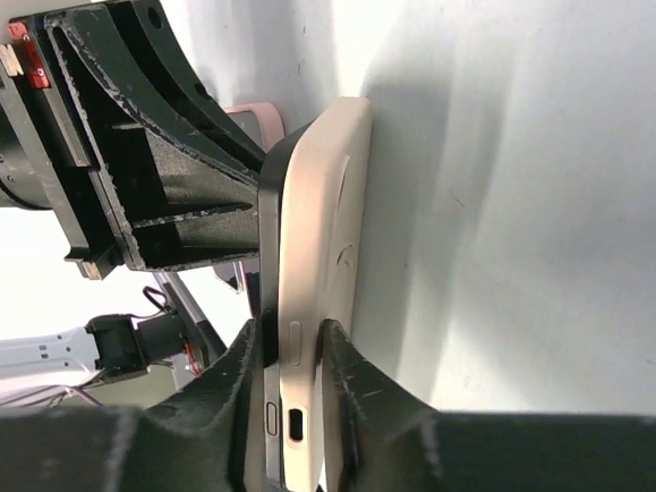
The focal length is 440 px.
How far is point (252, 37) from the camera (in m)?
0.232
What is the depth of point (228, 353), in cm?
10.6
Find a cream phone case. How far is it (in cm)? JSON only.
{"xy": [322, 209], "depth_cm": 11.7}
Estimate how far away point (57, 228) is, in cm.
80.4
